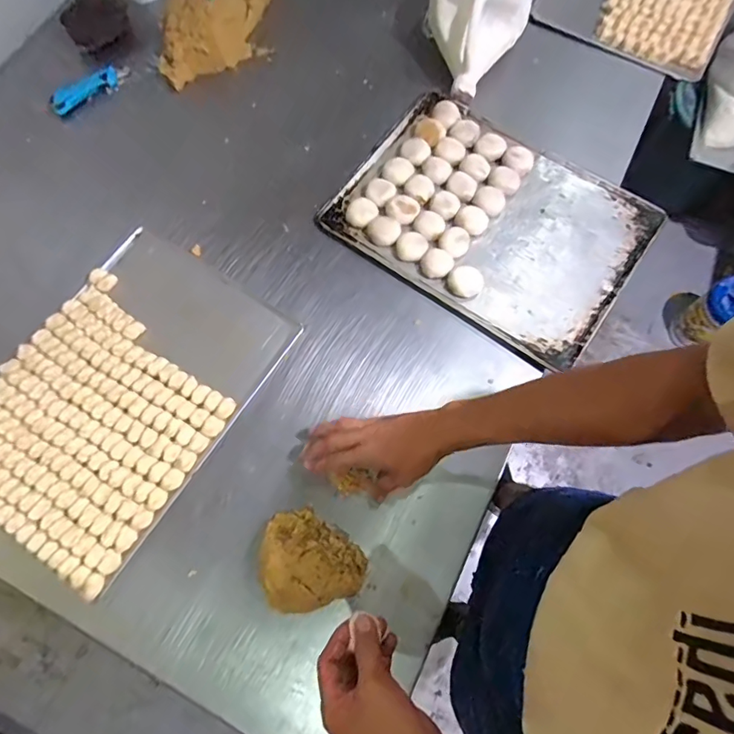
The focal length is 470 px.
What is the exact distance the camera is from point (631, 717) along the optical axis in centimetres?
28.4

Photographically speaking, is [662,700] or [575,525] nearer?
[662,700]

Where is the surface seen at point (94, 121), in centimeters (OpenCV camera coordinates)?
(-51.8, -46.7, 88.8)

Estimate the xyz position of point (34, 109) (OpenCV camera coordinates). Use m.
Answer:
(-0.619, -0.480, 0.871)

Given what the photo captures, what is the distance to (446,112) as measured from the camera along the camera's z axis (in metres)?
0.83

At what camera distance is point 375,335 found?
2.433 ft

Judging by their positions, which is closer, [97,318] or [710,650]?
[710,650]

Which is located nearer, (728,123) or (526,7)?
(526,7)

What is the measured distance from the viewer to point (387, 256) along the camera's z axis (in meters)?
0.76

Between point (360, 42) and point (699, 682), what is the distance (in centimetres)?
104.9

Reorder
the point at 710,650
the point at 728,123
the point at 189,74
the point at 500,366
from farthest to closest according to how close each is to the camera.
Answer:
the point at 728,123 > the point at 189,74 > the point at 500,366 > the point at 710,650

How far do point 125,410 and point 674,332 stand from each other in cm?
173.5

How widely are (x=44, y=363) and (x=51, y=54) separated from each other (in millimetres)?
634

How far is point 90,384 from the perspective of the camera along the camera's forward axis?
699mm

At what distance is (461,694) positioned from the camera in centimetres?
74.3

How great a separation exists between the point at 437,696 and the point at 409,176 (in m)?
1.37

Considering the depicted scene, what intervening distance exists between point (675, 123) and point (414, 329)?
131.6 cm

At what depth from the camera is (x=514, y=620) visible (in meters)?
0.79

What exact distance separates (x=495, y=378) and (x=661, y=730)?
1.585 feet

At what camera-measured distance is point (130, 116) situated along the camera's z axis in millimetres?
890

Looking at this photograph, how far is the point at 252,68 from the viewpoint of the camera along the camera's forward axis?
934mm

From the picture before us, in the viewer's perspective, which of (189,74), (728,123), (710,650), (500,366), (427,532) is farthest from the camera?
(728,123)

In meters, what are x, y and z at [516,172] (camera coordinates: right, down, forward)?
(0.255, -0.331, 0.798)
